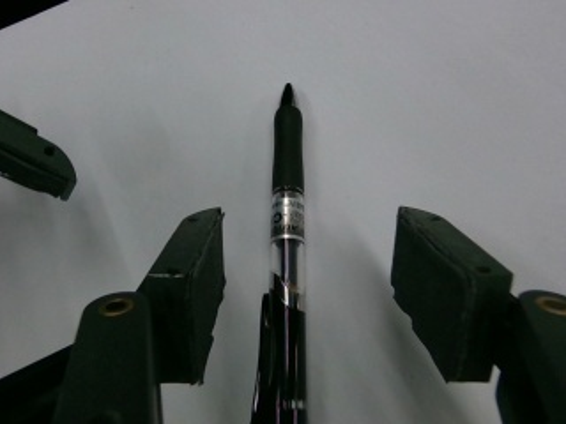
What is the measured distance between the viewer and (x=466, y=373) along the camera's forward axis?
0.243 ft

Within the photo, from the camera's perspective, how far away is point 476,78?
0.536 ft

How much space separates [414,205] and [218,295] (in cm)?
8.2

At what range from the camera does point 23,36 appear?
225mm

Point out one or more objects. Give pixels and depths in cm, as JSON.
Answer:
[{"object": "black pen", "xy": [287, 204], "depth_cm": 13.4}]

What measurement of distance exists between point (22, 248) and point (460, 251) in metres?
0.162

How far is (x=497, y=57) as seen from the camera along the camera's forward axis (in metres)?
0.167

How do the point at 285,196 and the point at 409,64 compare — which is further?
the point at 409,64

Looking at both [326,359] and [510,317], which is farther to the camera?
[326,359]

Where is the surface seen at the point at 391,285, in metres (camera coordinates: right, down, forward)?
(0.034, 0.023, 0.120)

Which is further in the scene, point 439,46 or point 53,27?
point 53,27

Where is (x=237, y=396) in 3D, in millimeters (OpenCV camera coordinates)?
(-14, 57, 118)

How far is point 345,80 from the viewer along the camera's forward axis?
0.173m

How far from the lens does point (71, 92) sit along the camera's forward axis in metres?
0.195

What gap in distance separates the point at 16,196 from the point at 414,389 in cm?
17.6

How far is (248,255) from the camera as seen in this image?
0.140 meters

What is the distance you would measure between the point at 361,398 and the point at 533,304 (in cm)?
6.4

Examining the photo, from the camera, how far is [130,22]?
0.217 metres
